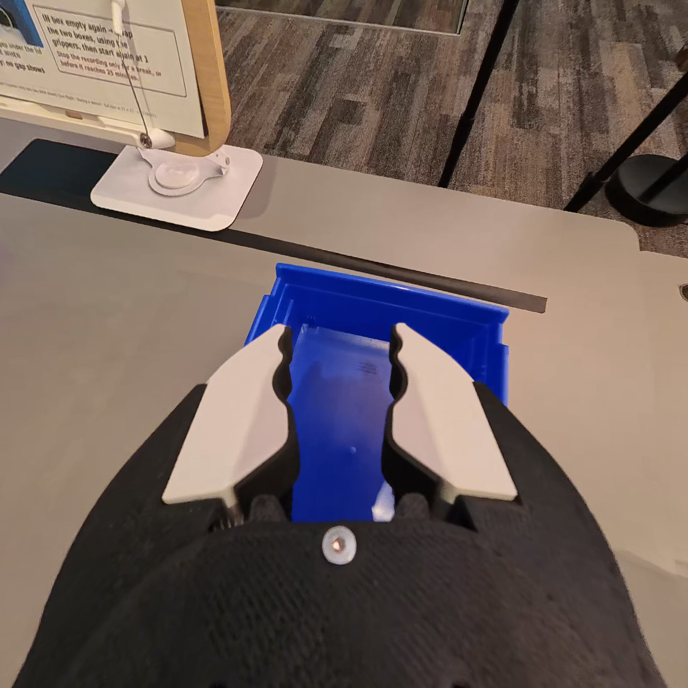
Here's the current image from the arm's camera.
From where this photo was taken, how far away is the surface at (611, 227)?
It's about 0.41 metres away.
depth of the surface at (5, 245)
It's roughly 0.40 metres from the lens.
Please compute the straight-line distance between the surface at (640, 2) and the surface at (321, 95).
~2.41 metres
What distance separates the surface at (640, 2) from the camera?
About 2.02 metres from the camera.
